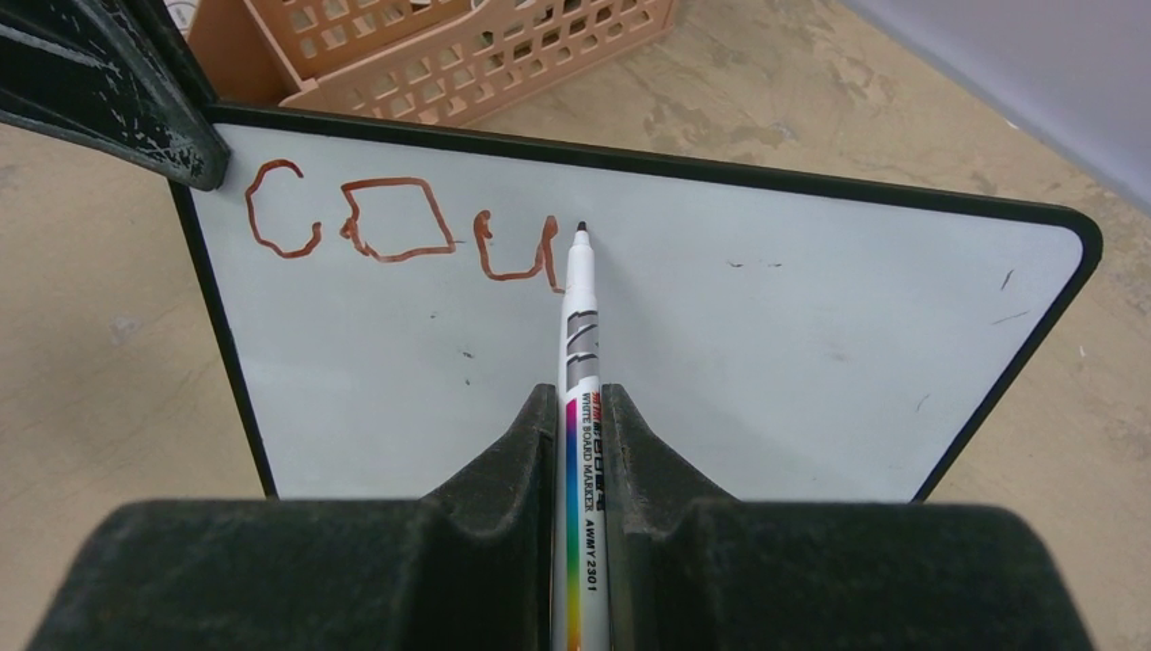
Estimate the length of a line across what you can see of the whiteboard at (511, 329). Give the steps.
Actual span ≈ 29.5 cm
Edge pixels: (206, 296), (1008, 383)
Span in the image = √((1008 - 206)² + (383 - 296)²) = 807 px
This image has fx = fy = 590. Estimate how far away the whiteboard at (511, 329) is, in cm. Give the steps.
Distance = focal length · actual span / span in the image = 590 · 29.5 / 807 = 21.6 cm
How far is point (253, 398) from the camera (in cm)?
23.2
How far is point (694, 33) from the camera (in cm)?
43.9
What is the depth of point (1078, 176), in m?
0.448
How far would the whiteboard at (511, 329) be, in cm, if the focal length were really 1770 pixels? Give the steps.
Distance = focal length · actual span / span in the image = 1770 · 29.5 / 807 = 64.7 cm
